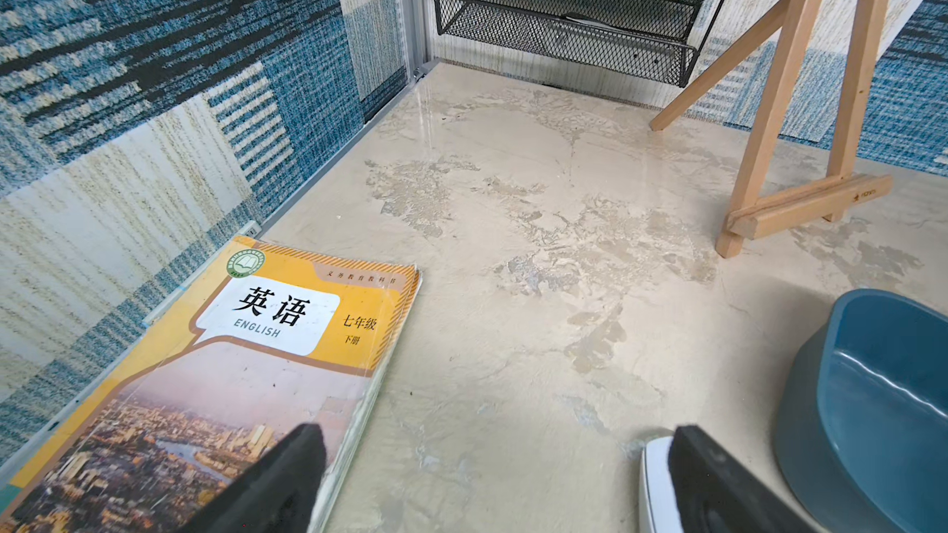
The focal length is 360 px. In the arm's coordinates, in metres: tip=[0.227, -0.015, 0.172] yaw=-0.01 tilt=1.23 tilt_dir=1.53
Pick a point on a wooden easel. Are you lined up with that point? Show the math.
Wooden easel: at (758, 216)
Spot straight below the gripper: (478, 529)
Gap right in the image ≈ 0.231 m
Gap up in the image ≈ 0.195 m
Image right, in the arm's axes = (cos(yaw), sin(yaw)) = (cos(-0.01), sin(-0.01)) = (1.000, -0.010)
Image up, in the arm's axes = (-sin(yaw), cos(yaw)) = (0.010, 1.000)
Move = gap right * image right + gap up * image up = 0.231 * (1.000, -0.010) + 0.195 * (0.010, 1.000) = (0.233, 0.193) m
Goal = tip + move = (0.227, -0.015) + (0.233, 0.193) = (0.460, 0.178) m
Distance to move = sqrt(0.233^2 + 0.193^2) = 0.303 m
Lined up (within 0.02 m)? 0.303 >= 0.02, so no
